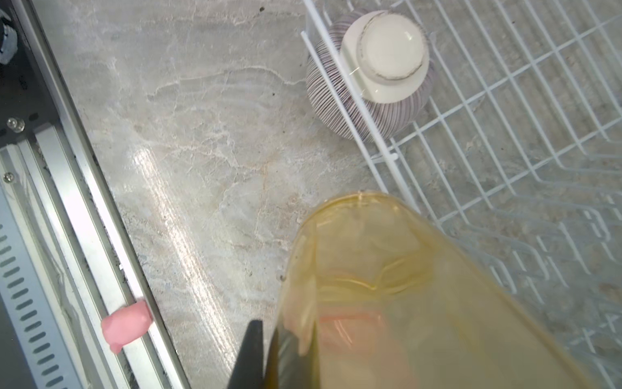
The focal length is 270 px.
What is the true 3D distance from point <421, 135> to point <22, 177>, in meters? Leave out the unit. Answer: 0.407
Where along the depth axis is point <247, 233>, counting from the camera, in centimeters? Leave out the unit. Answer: 27.1
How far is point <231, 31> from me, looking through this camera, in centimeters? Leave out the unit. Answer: 26.9
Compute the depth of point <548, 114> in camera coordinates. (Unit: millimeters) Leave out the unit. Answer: 318
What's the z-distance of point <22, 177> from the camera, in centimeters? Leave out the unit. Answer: 23.2
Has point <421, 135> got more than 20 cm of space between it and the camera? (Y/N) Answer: Y.
